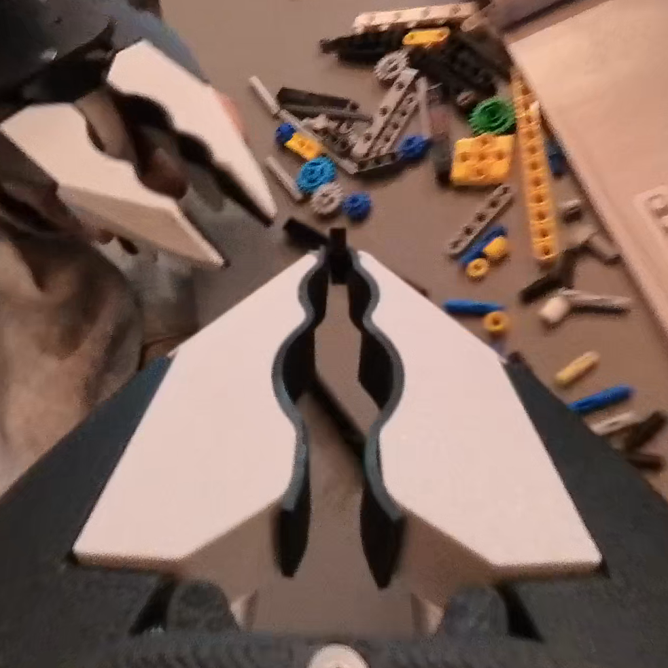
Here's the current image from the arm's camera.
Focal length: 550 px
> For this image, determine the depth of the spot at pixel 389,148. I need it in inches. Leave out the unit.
10.5
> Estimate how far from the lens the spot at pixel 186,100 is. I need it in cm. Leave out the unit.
20.6
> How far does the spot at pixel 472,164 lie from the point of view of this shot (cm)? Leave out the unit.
23.8
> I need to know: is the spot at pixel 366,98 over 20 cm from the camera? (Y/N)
Y
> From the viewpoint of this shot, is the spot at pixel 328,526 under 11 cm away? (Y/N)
N
